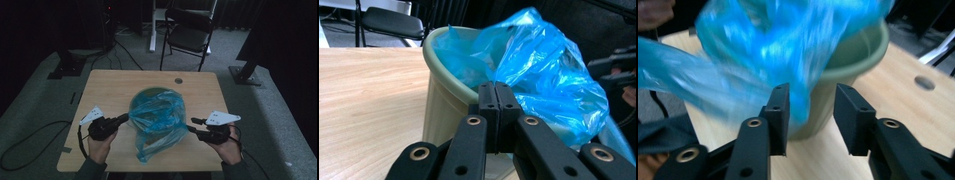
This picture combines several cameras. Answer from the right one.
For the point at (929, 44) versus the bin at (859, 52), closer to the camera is the bin at (859, 52).
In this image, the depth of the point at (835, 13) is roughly 14 centimetres.
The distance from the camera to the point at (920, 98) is 39 centimetres.
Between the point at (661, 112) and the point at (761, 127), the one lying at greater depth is the point at (661, 112).
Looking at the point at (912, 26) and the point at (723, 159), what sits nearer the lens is the point at (723, 159).
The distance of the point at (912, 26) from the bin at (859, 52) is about 178 centimetres.
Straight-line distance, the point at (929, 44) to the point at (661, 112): 237 centimetres.
